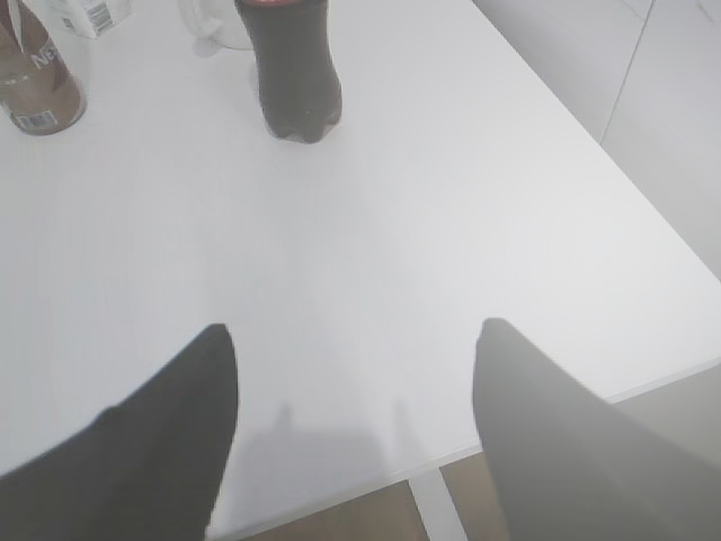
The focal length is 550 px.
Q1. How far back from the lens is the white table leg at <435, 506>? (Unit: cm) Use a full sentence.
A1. The white table leg at <435, 506> appears at a camera distance of 27.6 cm.

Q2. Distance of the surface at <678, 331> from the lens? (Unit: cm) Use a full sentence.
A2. The distance from the camera to the surface at <678, 331> is 31.9 cm.

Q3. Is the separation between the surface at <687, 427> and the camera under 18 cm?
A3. no

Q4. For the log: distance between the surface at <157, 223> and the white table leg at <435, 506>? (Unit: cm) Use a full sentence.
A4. The actual distance between the surface at <157, 223> and the white table leg at <435, 506> is close to 25.3 cm.

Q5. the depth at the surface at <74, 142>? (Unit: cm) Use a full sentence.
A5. The surface at <74, 142> appears at a camera distance of 43.3 cm.

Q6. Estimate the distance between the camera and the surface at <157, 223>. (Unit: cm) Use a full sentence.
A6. In camera coordinates, the surface at <157, 223> has a depth of 38.2 cm.

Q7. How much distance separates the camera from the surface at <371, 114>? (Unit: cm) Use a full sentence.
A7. The camera sees the surface at <371, 114> at a depth of 43.7 cm.

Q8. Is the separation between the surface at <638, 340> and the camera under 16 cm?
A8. no

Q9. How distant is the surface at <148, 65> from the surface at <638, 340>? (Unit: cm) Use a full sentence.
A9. The distance separating the surface at <638, 340> and the surface at <148, 65> is roughly 43.8 cm.

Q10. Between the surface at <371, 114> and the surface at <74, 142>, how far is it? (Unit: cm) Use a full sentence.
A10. In the real scene, the surface at <74, 142> and the surface at <371, 114> are separated by 23.1 cm, point to point.

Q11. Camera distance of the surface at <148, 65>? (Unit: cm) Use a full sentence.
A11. In this image, the depth of the surface at <148, 65> is roughly 48.5 cm.

